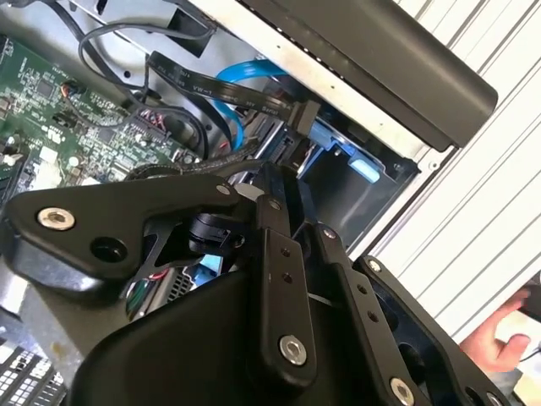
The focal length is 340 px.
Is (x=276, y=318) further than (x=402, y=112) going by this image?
No

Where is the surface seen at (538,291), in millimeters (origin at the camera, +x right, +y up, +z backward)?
(336, -112, -413)

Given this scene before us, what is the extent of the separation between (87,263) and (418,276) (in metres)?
0.370

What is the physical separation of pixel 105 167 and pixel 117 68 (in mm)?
88

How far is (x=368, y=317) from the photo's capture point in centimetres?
8.5

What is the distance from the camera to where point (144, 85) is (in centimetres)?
28.0

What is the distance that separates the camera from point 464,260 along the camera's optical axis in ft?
1.183

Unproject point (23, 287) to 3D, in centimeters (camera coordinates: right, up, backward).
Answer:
(-4.9, -1.7, -6.6)

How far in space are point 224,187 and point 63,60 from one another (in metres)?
0.264

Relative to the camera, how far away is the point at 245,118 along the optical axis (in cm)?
21.1

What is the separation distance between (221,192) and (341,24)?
0.087 meters

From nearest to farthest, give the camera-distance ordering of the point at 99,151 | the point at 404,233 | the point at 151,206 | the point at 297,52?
the point at 151,206 → the point at 297,52 → the point at 99,151 → the point at 404,233

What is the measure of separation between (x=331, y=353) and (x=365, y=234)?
0.104 m

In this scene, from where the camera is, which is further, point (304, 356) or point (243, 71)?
point (243, 71)

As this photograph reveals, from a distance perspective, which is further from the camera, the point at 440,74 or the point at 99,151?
the point at 99,151

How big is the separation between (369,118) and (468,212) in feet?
0.825

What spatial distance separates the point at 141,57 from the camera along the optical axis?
286 millimetres

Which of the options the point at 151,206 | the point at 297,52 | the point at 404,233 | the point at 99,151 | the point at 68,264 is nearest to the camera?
the point at 68,264

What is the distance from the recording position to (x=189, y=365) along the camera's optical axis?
6.1 cm

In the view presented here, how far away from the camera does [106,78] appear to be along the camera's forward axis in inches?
11.18

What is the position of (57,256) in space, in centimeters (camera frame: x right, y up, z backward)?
(-4.0, -1.0, -6.3)

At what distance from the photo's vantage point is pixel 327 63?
5.57 inches

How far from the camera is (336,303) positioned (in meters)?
0.091
